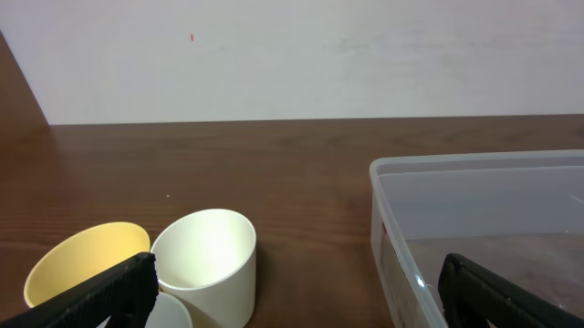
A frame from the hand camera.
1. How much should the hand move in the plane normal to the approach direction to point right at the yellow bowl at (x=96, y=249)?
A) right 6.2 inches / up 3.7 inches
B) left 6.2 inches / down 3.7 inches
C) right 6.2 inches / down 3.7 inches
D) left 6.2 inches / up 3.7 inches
B)
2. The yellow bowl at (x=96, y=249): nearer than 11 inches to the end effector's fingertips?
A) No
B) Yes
B)
